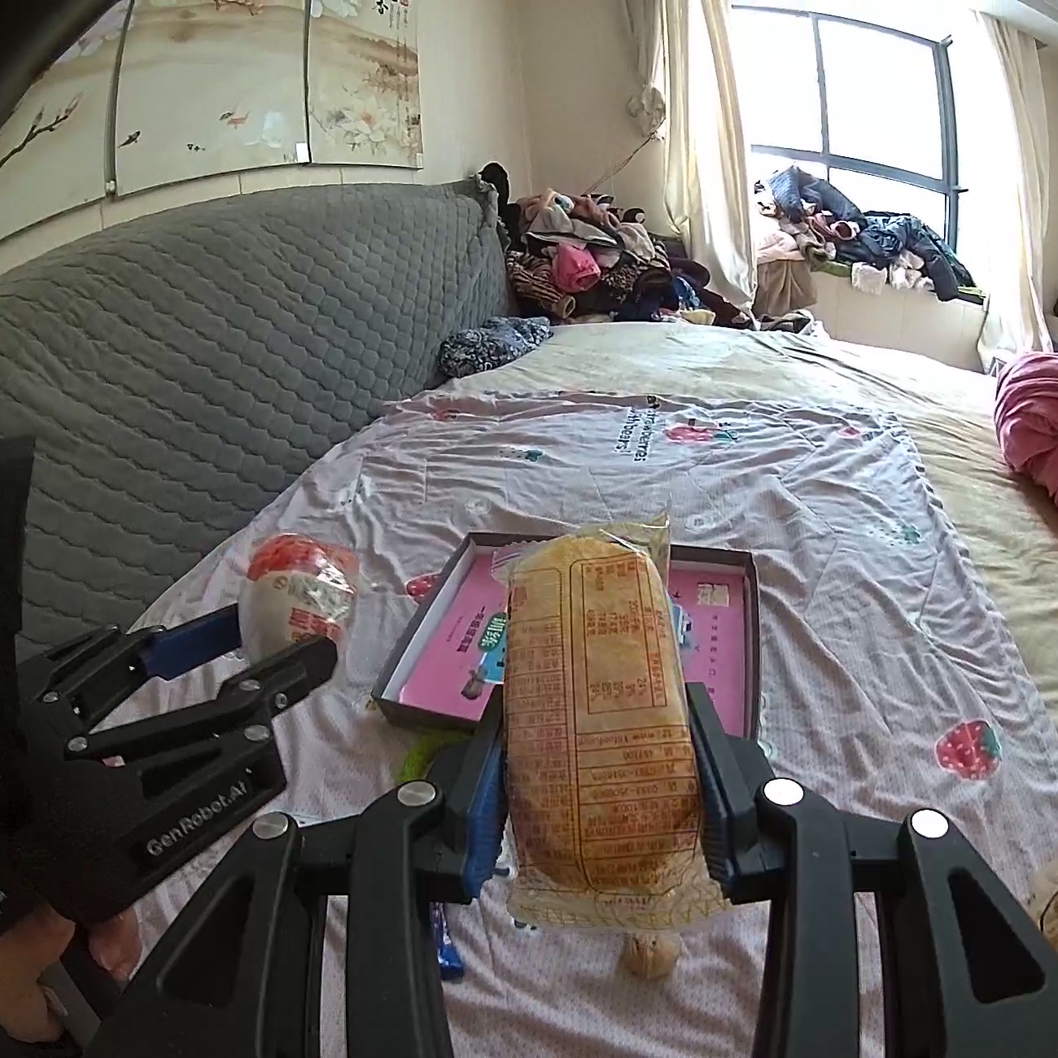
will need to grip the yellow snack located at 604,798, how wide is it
1.4 inches
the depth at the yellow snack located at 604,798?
3.4 inches
